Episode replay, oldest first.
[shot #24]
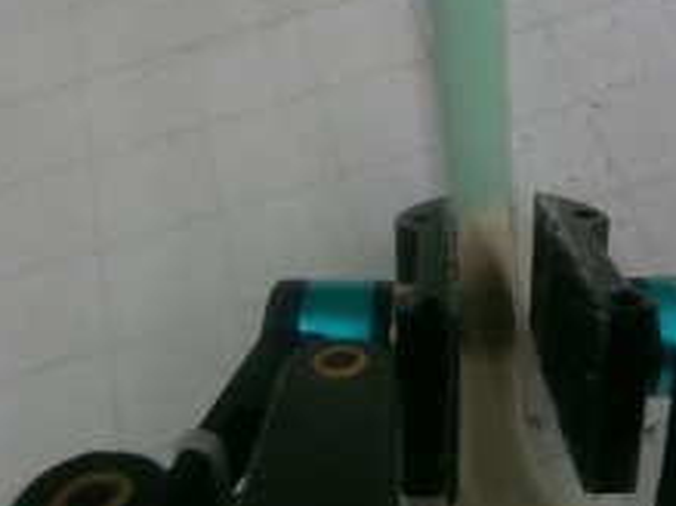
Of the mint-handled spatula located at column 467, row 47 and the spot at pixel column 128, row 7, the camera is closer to the mint-handled spatula located at column 467, row 47.
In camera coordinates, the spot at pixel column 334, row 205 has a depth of 12.4 centimeters.
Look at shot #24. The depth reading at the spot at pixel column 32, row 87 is 14.9 centimeters.
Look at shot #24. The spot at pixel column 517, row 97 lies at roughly 12.4 centimeters from the camera.
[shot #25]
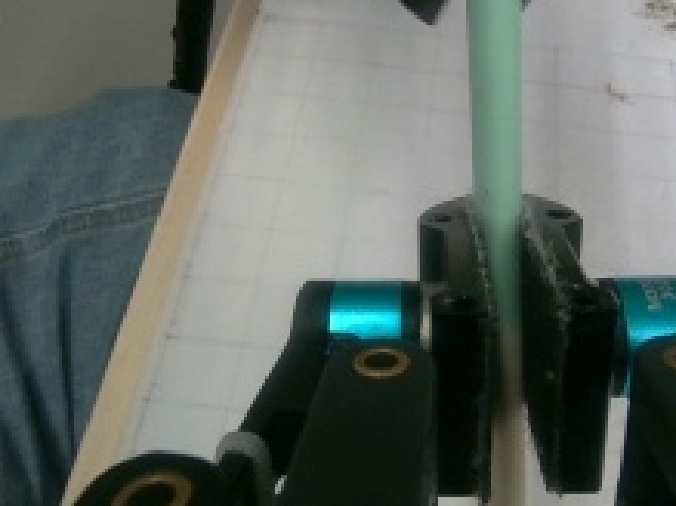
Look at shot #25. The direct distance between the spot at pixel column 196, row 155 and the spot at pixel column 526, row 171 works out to 11.7 centimeters.
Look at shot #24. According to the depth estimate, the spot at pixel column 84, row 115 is 14.4 centimeters from the camera.
